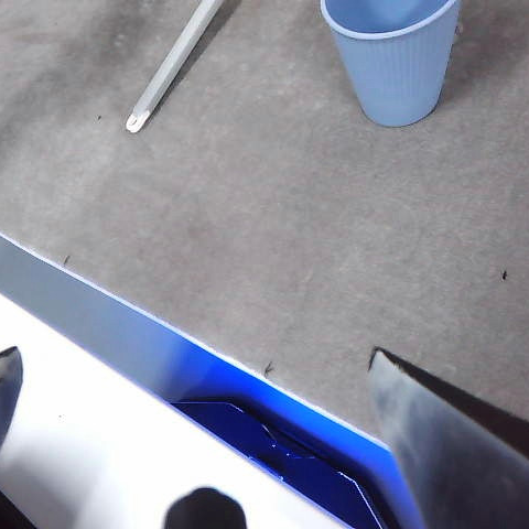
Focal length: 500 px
- the ribbed blue plastic cup left-right offset from the jaws (centimetres; positive means right): 11
- wrist image vertical delta from the gripper axis to the ribbed blue plastic cup (centimetres; positive means down): -9
- gripper approach offset of the ribbed blue plastic cup (centimetres): 20
